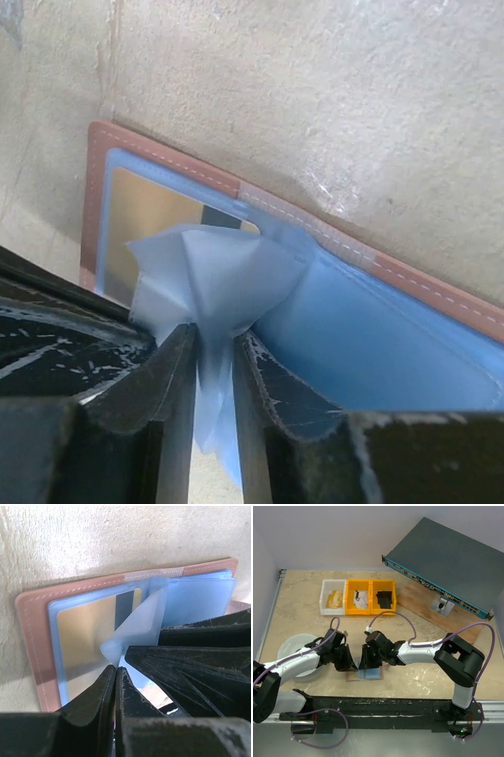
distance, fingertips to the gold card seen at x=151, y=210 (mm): 49
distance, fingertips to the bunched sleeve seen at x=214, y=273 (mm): 28
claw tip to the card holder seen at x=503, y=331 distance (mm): 81
